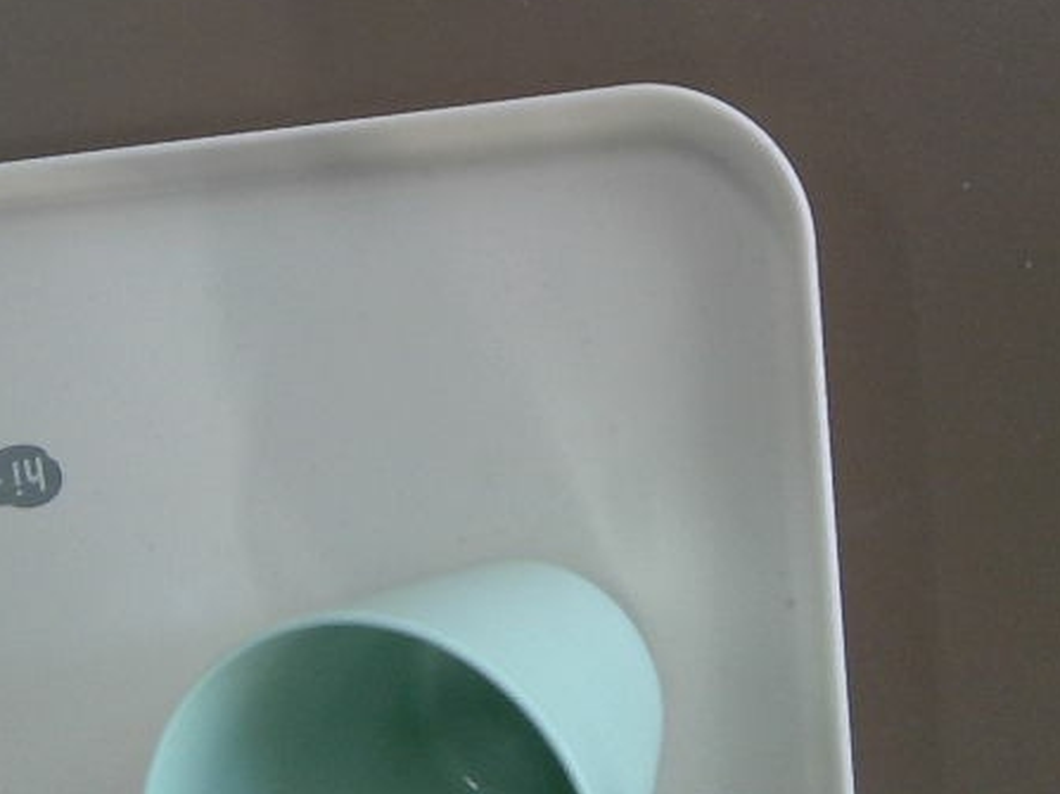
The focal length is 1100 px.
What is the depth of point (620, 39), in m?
0.237
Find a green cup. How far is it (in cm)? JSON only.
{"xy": [401, 731], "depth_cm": 22.8}
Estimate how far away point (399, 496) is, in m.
0.249
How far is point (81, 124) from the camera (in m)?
0.283
